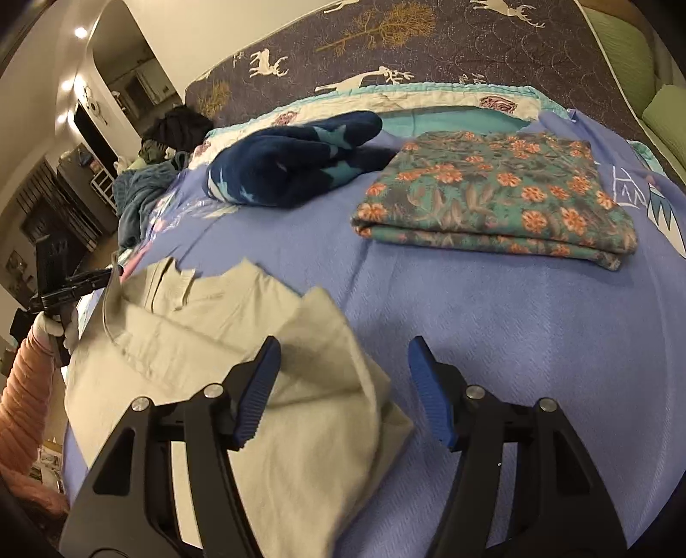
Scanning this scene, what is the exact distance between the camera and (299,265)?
206mm

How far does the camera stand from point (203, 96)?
1.042 meters

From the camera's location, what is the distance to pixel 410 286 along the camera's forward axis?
0.529 feet

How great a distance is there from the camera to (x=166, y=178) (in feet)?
2.674

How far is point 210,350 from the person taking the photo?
17.7 cm

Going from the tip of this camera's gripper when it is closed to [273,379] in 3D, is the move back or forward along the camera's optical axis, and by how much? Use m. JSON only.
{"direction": "back", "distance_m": 0.027}

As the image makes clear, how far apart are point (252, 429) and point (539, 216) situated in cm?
18.6

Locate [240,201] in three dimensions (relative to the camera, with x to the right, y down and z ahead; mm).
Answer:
(-131, -90, 309)

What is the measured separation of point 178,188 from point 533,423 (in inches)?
42.90

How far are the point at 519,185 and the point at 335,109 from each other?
57.0cm

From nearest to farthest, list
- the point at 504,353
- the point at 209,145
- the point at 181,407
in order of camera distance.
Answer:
the point at 181,407, the point at 504,353, the point at 209,145

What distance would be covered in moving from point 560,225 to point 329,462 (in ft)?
0.618

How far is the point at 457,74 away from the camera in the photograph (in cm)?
50.2

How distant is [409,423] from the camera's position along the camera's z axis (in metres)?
0.107

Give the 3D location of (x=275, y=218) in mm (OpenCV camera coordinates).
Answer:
(-73, -58, 273)

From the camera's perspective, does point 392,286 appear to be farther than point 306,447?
Yes

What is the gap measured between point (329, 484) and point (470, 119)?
0.553 metres

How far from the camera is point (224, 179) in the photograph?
314 millimetres

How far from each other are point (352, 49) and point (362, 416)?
1000 millimetres

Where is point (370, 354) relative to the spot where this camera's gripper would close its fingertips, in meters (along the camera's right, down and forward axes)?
(0.014, 0.009, 0.012)

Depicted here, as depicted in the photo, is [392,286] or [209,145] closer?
[392,286]

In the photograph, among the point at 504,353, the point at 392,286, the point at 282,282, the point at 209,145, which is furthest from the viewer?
the point at 209,145

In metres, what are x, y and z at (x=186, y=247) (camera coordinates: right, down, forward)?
(-0.212, -0.034, 0.310)

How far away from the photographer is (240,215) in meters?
0.312

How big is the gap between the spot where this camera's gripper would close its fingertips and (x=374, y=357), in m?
0.022

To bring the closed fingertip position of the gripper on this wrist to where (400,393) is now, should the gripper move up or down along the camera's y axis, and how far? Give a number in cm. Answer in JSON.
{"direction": "down", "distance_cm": 2.5}

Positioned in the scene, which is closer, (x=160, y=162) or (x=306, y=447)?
(x=306, y=447)
